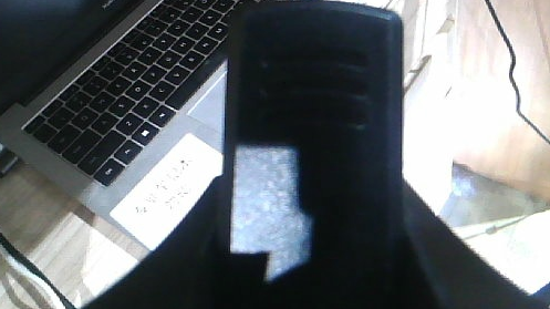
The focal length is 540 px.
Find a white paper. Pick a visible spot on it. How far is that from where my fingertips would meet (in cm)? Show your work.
Where the fingertips would meet: pixel (304, 209), depth ≈ 12.0 cm
White paper: pixel (159, 202), depth ≈ 38.8 cm
Ahead = object depth − fingertip depth = 38.8 − 12.0 = 26.8 cm
Right of the fingertips ≈ -10.2 cm
Down from the fingertips ≈ 6.1 cm
Straight-line distance = √(ahead² + right² + down²) = √(26.8² + (-10.2)² + 6.1²) = 29.3 cm
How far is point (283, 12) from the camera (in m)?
0.10
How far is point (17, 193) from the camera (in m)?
0.43
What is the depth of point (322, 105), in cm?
9.8
